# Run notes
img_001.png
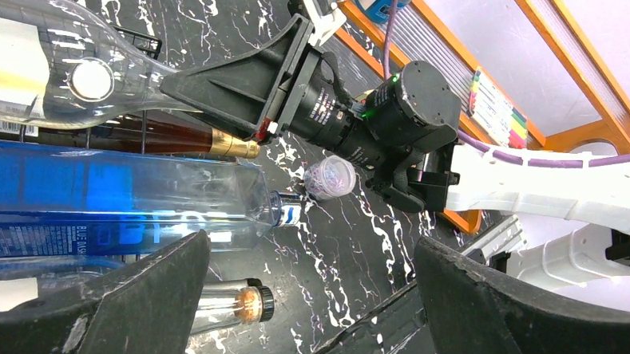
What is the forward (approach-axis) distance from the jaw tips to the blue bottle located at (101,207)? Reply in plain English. The blue bottle located at (101,207) lies ahead of the gripper tips, along the gripper axis, by 5.3 cm.
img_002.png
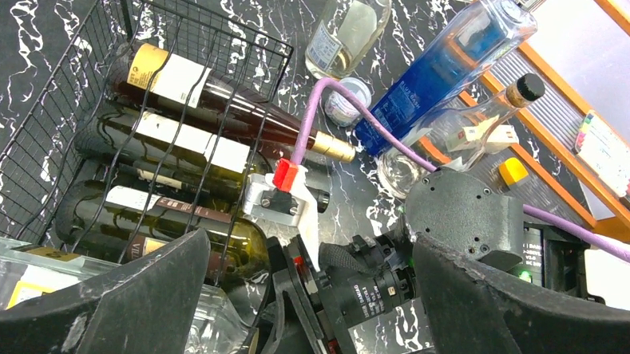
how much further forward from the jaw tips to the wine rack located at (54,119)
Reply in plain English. The forward offset of the wine rack located at (54,119) from the gripper's fingertips along the gripper's axis is 25.6 cm.
